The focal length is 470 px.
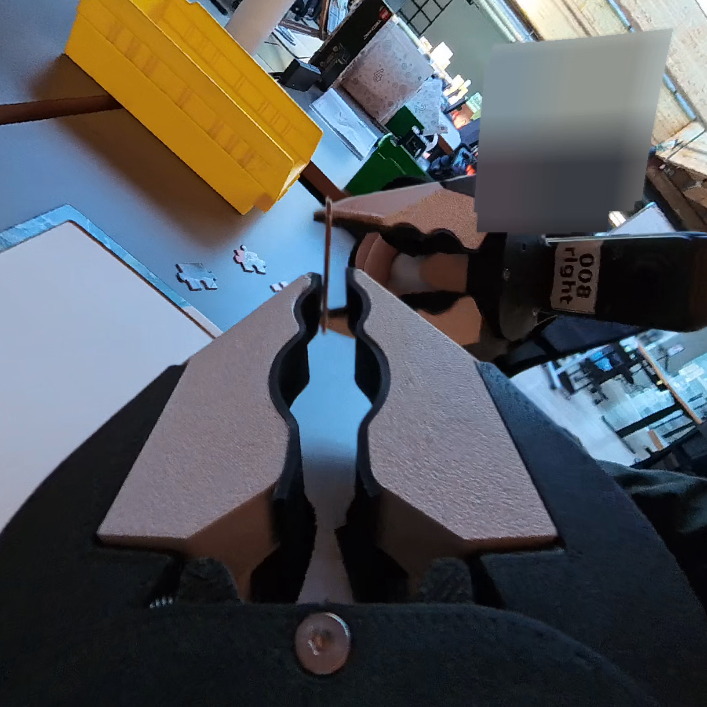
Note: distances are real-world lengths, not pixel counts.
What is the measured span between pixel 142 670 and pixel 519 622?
41 mm

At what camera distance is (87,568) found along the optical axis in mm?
62

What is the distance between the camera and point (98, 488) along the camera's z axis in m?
0.07

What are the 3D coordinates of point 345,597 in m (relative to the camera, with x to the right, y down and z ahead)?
(-0.007, 0.184, 0.374)

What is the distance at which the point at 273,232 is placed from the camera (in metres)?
0.62

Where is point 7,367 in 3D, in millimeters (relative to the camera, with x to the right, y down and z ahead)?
(-207, 7, 273)

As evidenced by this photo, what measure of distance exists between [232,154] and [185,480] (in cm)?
53.6

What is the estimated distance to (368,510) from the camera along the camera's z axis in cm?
7.8

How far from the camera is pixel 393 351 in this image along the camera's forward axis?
10.0 centimetres

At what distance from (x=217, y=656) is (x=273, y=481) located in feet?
0.08

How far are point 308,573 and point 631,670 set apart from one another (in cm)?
33.6

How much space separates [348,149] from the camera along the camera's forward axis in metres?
1.08

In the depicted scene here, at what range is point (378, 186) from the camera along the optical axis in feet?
2.88

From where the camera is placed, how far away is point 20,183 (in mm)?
350

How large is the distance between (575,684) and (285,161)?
548 millimetres

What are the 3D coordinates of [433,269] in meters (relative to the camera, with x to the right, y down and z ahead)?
(0.043, -0.047, 0.254)

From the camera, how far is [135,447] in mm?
78
